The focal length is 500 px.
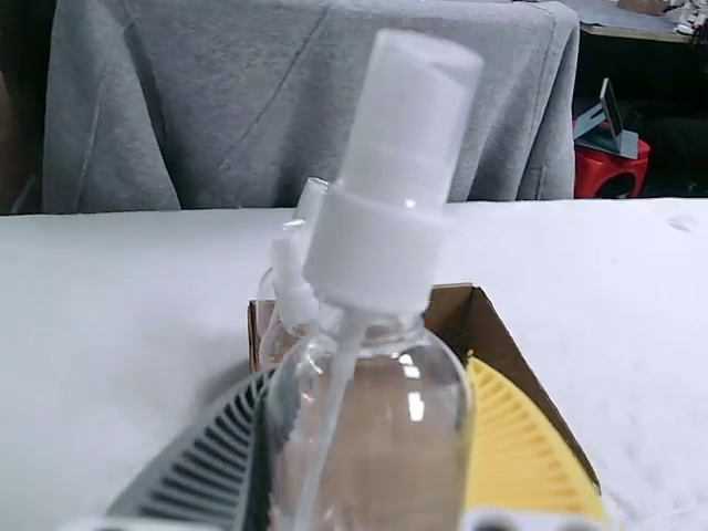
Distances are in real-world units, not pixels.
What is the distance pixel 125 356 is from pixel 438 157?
0.302 m

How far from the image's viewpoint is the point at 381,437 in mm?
88

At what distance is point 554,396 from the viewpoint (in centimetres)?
34.5

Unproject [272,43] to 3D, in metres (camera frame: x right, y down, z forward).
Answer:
(-0.065, -0.174, 0.390)

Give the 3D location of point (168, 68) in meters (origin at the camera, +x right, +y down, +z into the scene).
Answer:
(-0.150, -0.159, 0.401)

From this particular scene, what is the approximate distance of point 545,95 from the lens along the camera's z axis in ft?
1.609

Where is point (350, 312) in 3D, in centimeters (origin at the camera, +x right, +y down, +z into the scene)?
(-0.1, 0.8, 8.5)

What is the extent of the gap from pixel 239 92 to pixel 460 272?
9.52 inches

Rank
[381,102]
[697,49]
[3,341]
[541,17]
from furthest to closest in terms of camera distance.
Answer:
1. [697,49]
2. [541,17]
3. [3,341]
4. [381,102]

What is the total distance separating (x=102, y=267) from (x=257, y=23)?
0.720 ft

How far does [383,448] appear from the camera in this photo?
0.290ft

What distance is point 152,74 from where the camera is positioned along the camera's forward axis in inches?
15.96

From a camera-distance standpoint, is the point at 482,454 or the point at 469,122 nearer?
the point at 482,454

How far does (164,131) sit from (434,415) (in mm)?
415

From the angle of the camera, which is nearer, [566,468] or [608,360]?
[566,468]

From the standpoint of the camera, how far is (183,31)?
0.383 m

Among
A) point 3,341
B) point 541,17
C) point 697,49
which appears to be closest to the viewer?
point 3,341

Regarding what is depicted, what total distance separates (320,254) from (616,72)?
184.6 centimetres

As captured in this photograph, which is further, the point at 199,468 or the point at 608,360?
the point at 608,360

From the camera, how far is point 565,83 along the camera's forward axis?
494 mm

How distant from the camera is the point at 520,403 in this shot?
102mm

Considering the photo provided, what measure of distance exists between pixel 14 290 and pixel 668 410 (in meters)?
0.465

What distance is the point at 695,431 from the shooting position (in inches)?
13.28
